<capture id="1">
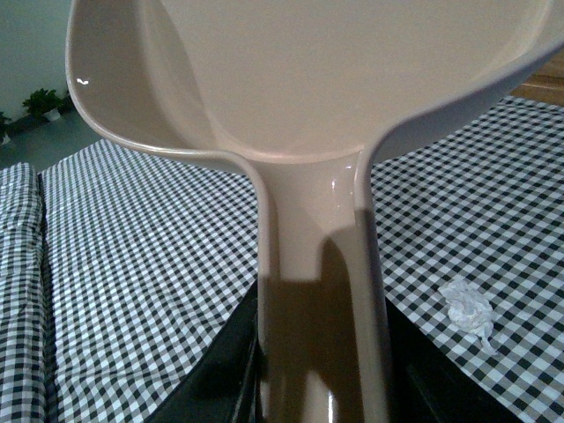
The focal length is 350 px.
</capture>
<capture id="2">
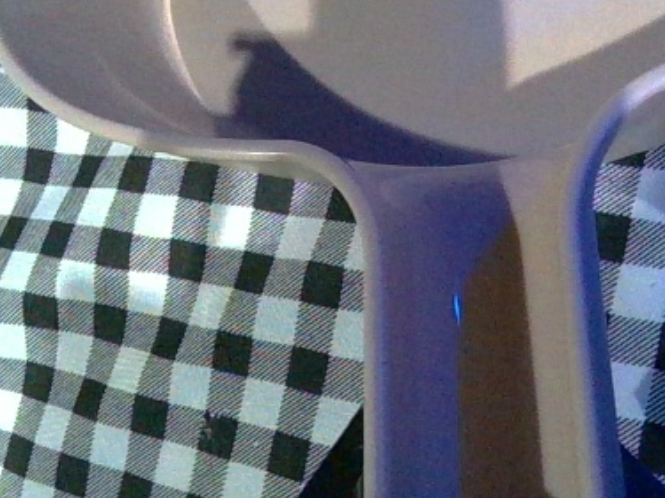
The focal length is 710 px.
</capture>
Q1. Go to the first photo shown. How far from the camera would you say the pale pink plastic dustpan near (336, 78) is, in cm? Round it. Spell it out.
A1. Sixteen centimetres.

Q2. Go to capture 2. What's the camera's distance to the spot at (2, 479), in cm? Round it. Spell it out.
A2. Twenty centimetres.

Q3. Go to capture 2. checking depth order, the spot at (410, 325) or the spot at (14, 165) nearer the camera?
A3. The spot at (410, 325).

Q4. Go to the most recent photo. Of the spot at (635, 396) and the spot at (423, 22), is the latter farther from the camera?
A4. Yes.

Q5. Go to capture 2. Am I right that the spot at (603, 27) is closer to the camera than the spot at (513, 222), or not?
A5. No.

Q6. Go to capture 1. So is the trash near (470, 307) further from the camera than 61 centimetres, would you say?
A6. No.

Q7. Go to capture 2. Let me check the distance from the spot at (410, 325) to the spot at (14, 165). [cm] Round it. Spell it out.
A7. Seventeen centimetres.

